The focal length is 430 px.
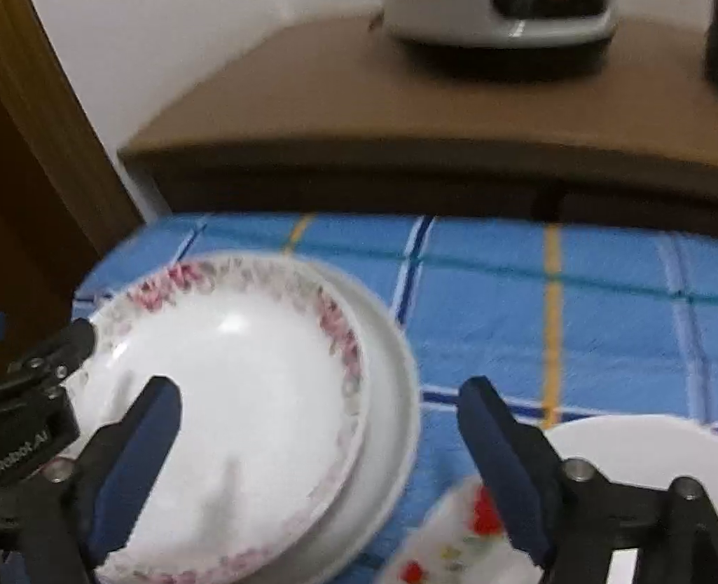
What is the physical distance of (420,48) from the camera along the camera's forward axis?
30.3cm

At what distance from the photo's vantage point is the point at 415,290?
0.23 meters

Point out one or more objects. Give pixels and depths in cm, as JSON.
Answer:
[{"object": "plain white plate", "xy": [389, 408], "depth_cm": 18.4}, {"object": "red-flowered bowl", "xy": [661, 451], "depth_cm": 12.4}, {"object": "pink-flowered plate", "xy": [259, 408], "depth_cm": 19.6}]

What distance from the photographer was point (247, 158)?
314 millimetres

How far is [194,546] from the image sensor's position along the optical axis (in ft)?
0.50

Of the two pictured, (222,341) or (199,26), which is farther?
(199,26)

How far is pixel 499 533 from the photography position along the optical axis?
12.8 centimetres

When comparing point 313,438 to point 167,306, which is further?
point 167,306

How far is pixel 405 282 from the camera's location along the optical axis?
23.2cm

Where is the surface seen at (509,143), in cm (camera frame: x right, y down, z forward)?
(9.4, -8.9, 24.2)

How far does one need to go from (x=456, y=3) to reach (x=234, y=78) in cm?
27.0

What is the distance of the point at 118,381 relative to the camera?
20.8 centimetres

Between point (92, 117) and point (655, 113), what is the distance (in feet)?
1.51

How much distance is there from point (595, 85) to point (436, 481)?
0.30 metres

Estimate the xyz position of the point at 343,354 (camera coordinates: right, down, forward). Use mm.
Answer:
(-6, 27, 182)

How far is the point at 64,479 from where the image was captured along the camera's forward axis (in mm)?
64

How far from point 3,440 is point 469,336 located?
0.19m

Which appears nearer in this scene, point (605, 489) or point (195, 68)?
point (605, 489)
